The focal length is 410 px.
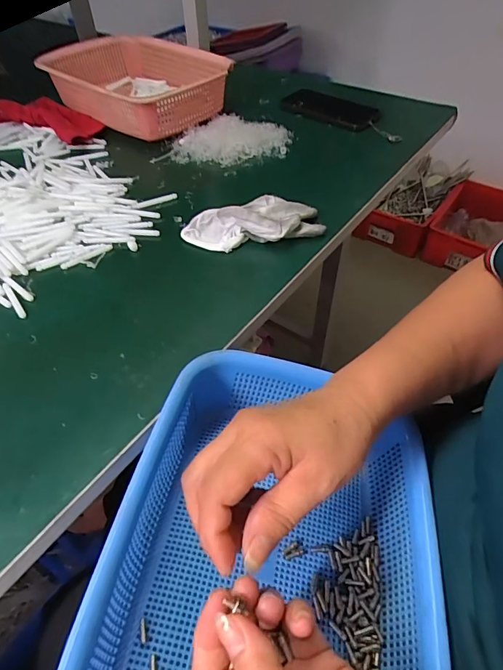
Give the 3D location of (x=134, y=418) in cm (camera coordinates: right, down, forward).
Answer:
(-9.3, 6.6, 32.6)

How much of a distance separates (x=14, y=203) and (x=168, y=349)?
305 millimetres

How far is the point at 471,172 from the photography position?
5.167 ft

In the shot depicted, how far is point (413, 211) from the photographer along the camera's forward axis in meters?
1.50

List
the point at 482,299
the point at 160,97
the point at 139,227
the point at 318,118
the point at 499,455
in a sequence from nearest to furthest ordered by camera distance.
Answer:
1. the point at 499,455
2. the point at 482,299
3. the point at 139,227
4. the point at 160,97
5. the point at 318,118

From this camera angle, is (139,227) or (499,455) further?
(139,227)

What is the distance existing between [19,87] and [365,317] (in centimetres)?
108.0

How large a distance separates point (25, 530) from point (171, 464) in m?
0.11

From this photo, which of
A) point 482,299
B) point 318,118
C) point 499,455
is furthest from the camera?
point 318,118

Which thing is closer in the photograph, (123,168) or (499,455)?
(499,455)

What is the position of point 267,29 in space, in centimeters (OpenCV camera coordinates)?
(6.0, -117.3, 158.5)

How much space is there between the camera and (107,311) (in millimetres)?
405

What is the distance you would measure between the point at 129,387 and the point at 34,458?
0.09m

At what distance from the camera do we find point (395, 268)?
4.648 ft

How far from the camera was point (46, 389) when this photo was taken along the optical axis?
0.35 m

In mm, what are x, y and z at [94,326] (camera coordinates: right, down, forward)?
(-148, -8, 390)

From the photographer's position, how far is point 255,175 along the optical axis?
0.58 m

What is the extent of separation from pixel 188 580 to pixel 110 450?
0.370 ft

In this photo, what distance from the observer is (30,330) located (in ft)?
1.28

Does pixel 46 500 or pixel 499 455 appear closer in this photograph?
pixel 499 455

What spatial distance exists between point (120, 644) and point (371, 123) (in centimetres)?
69.8

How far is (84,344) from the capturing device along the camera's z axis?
1.232 ft

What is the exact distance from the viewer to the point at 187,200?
526mm
